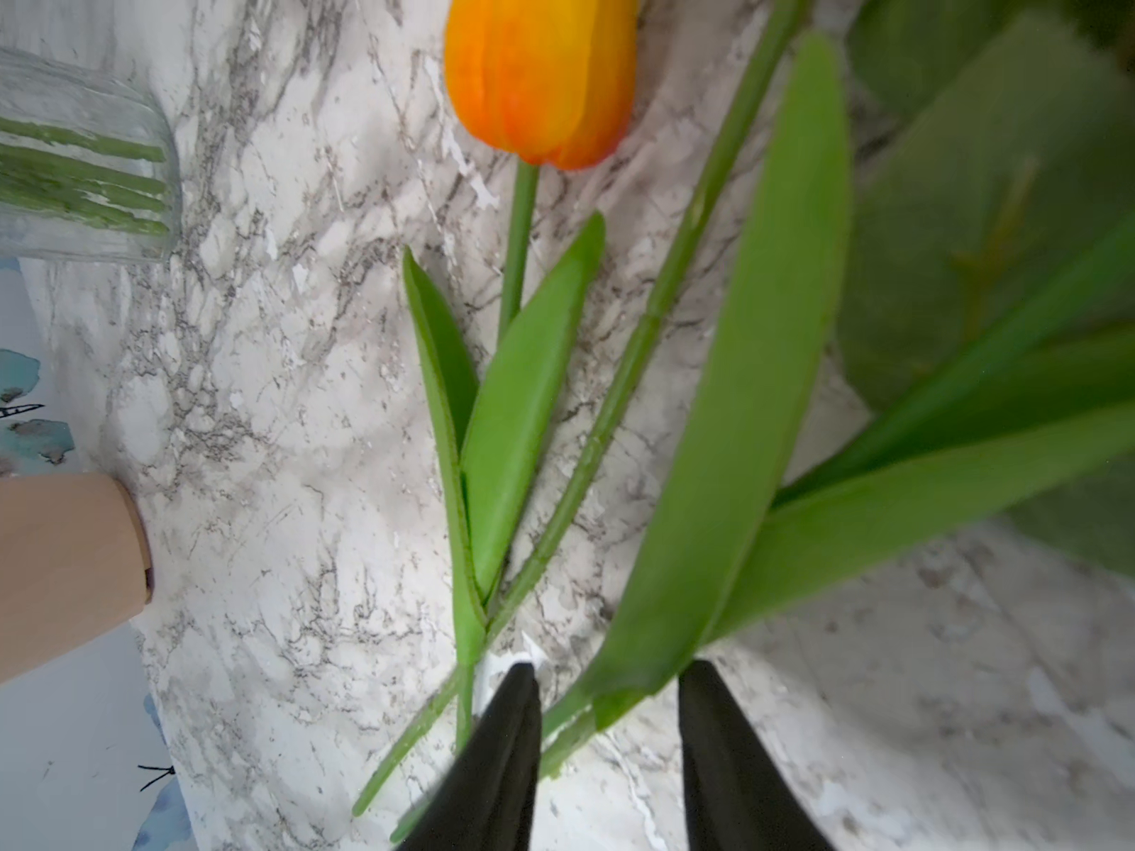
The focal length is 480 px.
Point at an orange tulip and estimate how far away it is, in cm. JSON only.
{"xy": [539, 60], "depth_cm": 7.8}
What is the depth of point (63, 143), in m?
0.20
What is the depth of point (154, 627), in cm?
37.2
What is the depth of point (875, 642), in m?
0.09
